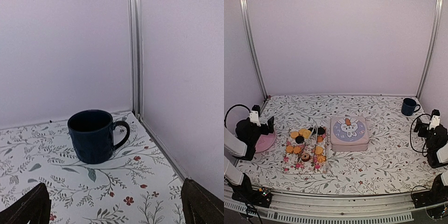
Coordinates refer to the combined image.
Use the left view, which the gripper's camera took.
the dark blue mug at pixel (92, 135) less than 0.1 m from the end effector fingertips
(yes/no)
no
